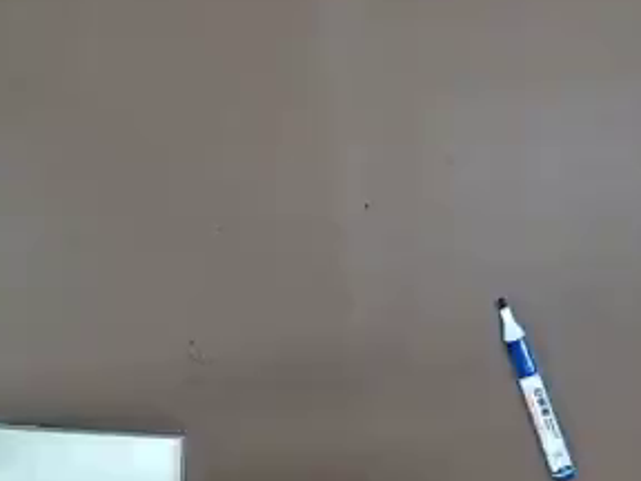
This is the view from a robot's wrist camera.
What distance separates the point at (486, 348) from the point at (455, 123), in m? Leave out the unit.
0.160
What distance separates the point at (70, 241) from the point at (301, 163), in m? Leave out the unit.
0.171
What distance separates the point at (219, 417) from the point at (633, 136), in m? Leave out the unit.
0.354
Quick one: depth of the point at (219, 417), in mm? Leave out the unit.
622
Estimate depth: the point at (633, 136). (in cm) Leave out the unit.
59.2
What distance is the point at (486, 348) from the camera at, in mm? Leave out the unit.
600
